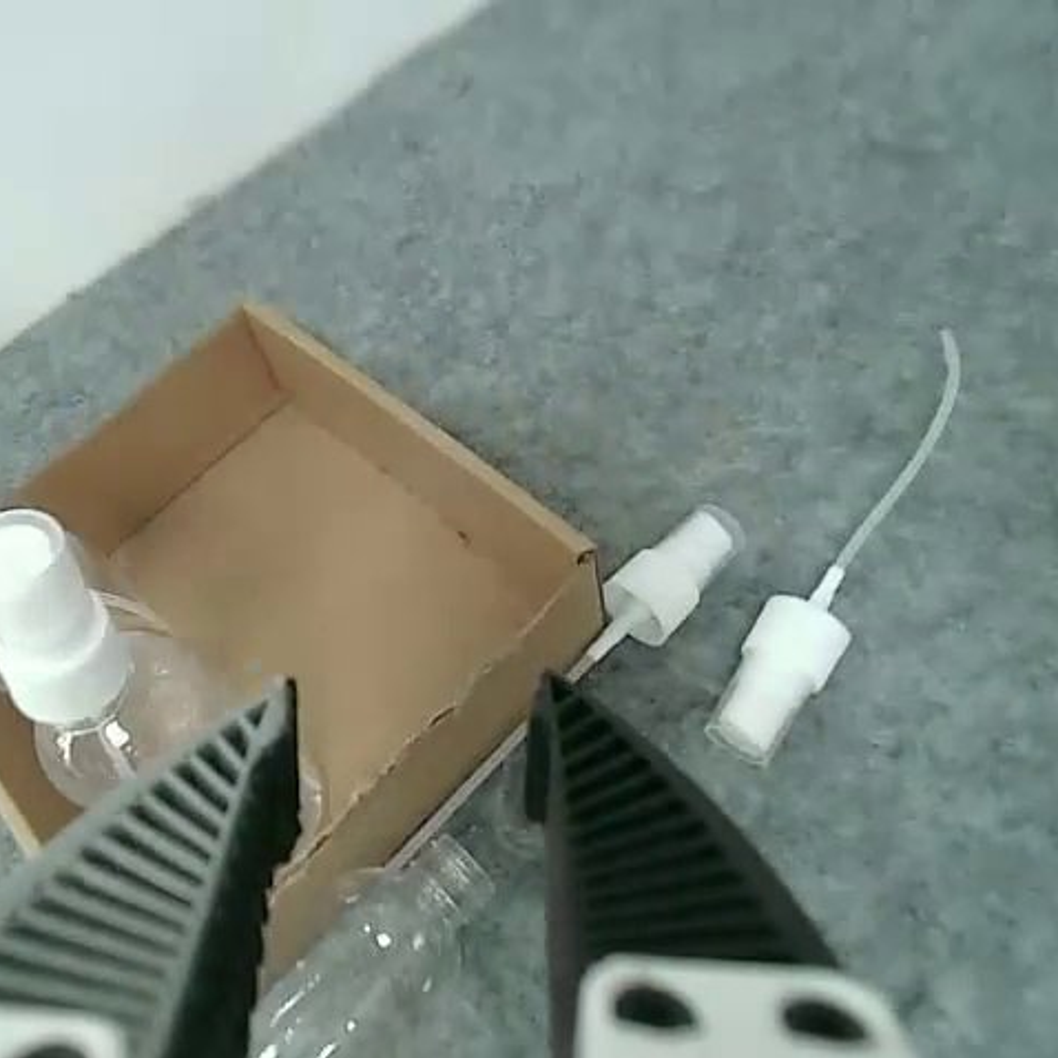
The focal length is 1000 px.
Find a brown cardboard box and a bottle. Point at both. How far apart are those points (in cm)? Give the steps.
Brown cardboard box: pixel (302, 525), depth ≈ 38.0 cm
Bottle: pixel (350, 997), depth ≈ 27.8 cm
Gap across the image ≈ 13.4 cm
Depth gap = 38.0 - 27.8 = 10.2 cm
Straight-line distance = √(gap across the image² + depth gap²) = √(13.4² + 10.2²) = 16.8 cm
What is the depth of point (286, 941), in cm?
27.3
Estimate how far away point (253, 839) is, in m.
0.10
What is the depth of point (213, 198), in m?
0.54
